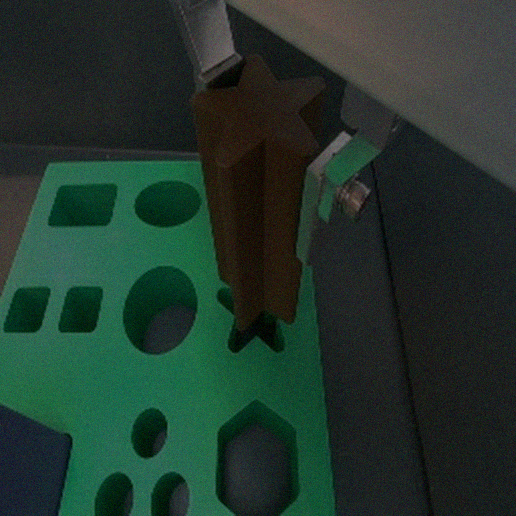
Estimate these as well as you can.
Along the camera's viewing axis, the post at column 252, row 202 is 12.5 centimeters out.
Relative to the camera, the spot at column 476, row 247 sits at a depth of 24.1 centimeters.
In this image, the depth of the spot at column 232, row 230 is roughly 12.7 centimeters.
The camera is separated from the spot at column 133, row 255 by 24.4 centimeters.
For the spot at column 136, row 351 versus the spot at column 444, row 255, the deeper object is the spot at column 444, row 255.
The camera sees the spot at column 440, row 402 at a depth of 23.1 centimeters.
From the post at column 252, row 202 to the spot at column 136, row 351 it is 13.4 centimeters.
